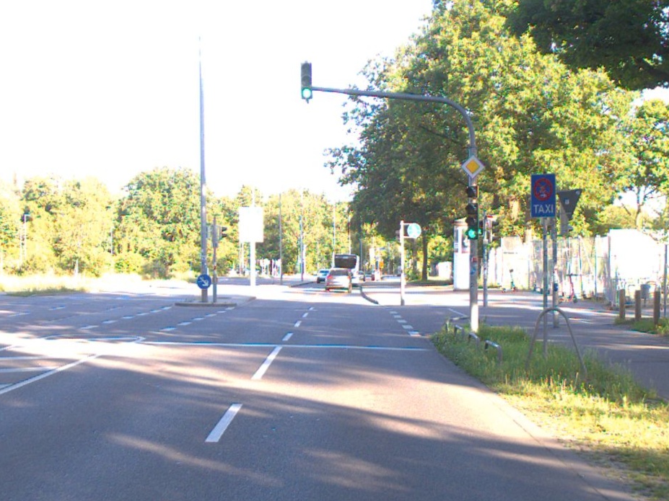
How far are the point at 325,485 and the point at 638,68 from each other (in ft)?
74.2

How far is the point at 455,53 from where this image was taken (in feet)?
243

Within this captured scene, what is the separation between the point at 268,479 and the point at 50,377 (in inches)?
321

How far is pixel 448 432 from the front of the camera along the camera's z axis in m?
11.4

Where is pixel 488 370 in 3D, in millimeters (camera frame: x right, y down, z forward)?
(2253, 1671, 16913)

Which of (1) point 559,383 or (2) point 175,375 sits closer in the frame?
(1) point 559,383

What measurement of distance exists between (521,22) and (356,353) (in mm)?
11015

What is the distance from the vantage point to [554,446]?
34.3 ft

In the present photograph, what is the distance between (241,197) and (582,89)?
22358 millimetres

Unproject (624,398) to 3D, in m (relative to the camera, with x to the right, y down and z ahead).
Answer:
(3.45, 1.68, 13.79)

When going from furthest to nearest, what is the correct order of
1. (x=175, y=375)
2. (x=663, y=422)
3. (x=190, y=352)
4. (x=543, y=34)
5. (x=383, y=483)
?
(x=543, y=34) → (x=190, y=352) → (x=175, y=375) → (x=663, y=422) → (x=383, y=483)

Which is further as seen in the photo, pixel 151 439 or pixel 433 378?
pixel 433 378

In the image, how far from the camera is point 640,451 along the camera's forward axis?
9924mm

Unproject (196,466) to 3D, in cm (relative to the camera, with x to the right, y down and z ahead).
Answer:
(-108, 161, 914)

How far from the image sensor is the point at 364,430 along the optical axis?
1128 centimetres

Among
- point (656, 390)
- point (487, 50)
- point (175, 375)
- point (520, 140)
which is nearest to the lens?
point (656, 390)

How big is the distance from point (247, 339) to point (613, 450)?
49.9 ft

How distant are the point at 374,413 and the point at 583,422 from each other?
2.27m

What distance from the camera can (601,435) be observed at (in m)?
11.0

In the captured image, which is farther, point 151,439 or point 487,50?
point 487,50

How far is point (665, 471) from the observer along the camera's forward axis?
8950 mm

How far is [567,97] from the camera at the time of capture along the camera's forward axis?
70.7 meters

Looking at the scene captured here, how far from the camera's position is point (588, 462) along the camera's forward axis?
31.2ft
